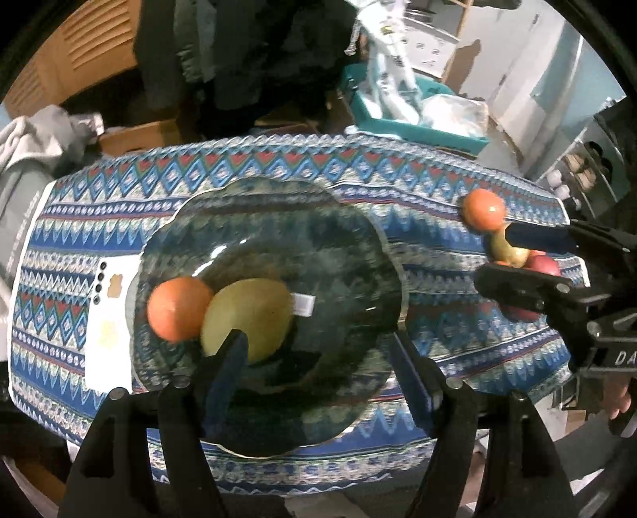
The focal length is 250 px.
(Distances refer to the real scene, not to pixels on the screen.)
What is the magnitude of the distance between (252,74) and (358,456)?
1.972 feet

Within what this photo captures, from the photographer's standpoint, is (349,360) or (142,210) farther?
(142,210)

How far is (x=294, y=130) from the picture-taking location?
64.7 cm

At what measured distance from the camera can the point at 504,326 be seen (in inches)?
9.98

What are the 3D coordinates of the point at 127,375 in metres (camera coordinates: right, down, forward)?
(-0.194, 0.109, 0.176)

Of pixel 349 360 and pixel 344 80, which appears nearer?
pixel 349 360

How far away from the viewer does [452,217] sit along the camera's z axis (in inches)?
11.98

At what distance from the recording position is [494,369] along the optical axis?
220mm

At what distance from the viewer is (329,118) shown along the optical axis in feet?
1.829

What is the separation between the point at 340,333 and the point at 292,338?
0.045 m

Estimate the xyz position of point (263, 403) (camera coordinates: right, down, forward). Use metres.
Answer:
(-0.047, 0.119, 0.190)

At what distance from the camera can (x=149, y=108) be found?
1.211 ft

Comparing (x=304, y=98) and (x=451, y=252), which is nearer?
(x=451, y=252)

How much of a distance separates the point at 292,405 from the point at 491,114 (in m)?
2.153

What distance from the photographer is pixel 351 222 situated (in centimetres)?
21.6

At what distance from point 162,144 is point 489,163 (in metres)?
1.514

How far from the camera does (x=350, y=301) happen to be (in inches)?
8.96

